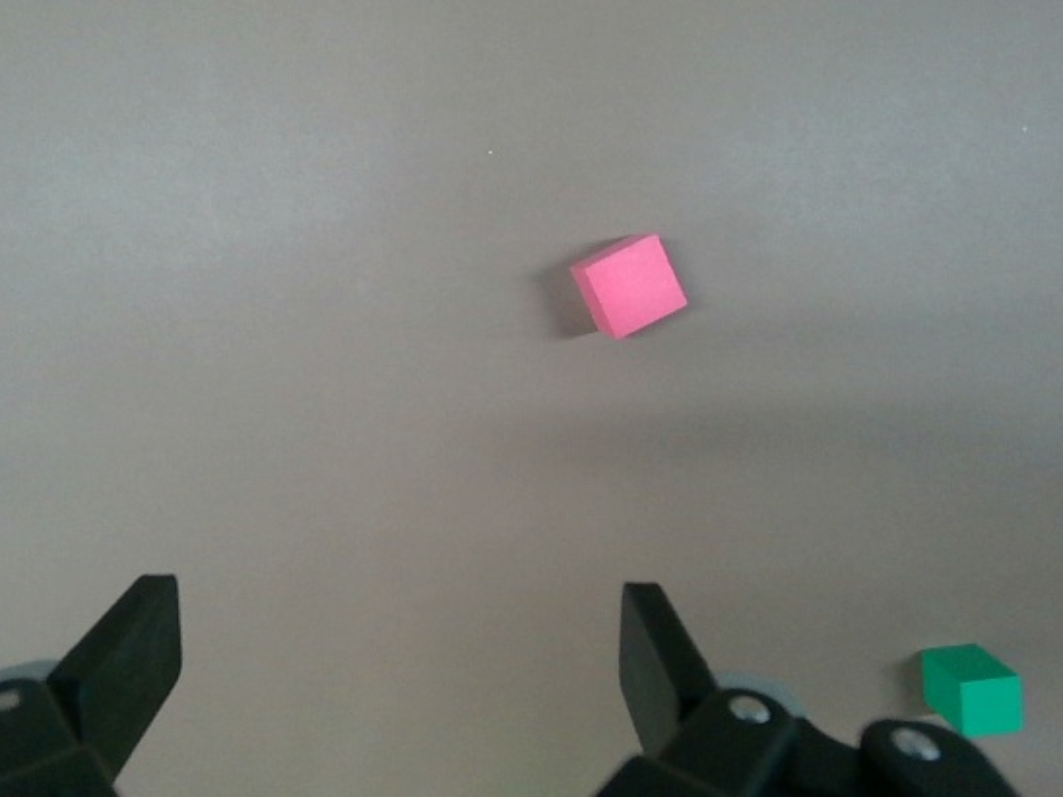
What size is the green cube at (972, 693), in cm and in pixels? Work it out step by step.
Physical size ≈ 7.3 cm
Edges: (968, 644), (976, 735)
Size in pixels = √((976 − 968)² + (735 − 644)²) = 91 px
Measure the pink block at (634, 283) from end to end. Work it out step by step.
Physical size ≈ 6.6 cm
Edges: (589, 306), (670, 265)
Size in pixels = √((670 − 589)² + (306 − 265)²) = 91 px
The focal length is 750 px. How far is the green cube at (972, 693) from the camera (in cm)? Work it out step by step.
Depth = focal length × physical size ÷ size in pixels = 750 × 7.3 ÷ 91 = 60.2 cm
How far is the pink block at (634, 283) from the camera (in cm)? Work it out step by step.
Depth = focal length × physical size ÷ size in pixels = 750 × 6.6 ÷ 91 = 54.4 cm
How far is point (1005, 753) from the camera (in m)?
0.672
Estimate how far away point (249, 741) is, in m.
0.661
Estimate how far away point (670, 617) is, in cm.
13.4
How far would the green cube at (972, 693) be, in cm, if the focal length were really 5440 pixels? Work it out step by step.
Depth = focal length × physical size ÷ size in pixels = 5440 × 7.3 ÷ 91 = 436.4 cm
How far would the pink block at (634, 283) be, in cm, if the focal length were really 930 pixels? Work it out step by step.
Depth = focal length × physical size ÷ size in pixels = 930 × 6.6 ÷ 91 = 67.5 cm
